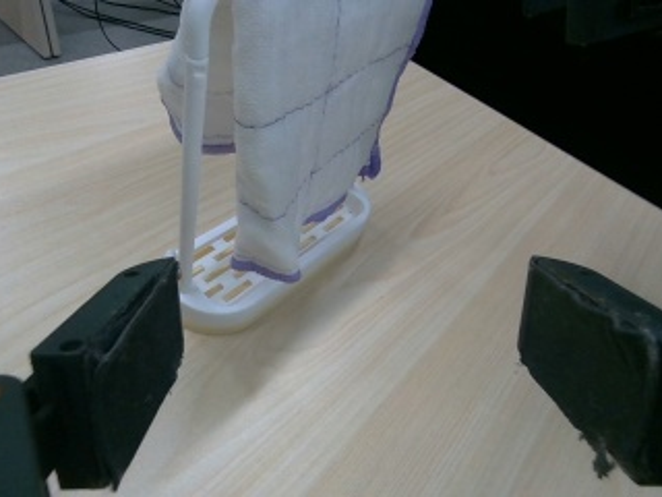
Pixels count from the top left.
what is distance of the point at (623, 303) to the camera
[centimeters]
Around 7.2 centimeters.
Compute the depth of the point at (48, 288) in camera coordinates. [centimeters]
Around 25.7 centimeters.
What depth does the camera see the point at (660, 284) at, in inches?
Around 15.8 inches.
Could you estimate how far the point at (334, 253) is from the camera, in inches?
Around 12.4 inches.
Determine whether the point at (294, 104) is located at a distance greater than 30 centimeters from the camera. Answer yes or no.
No.
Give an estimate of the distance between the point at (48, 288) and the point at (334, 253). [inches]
Around 7.0 inches.
